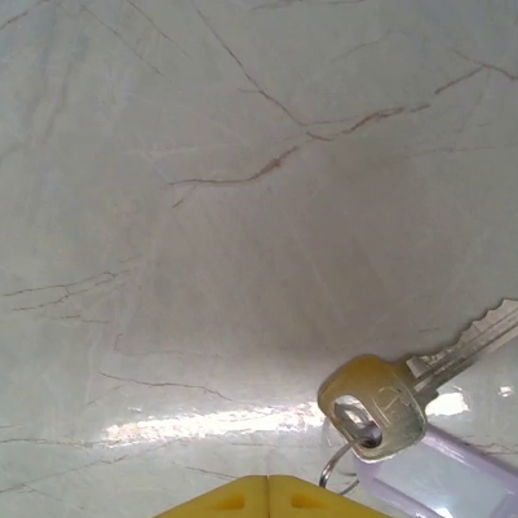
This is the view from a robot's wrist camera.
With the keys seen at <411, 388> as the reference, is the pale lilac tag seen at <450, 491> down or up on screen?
Down
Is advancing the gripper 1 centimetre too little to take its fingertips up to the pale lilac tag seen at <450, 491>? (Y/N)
Y
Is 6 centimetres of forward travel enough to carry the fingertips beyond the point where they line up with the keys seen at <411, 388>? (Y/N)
Y
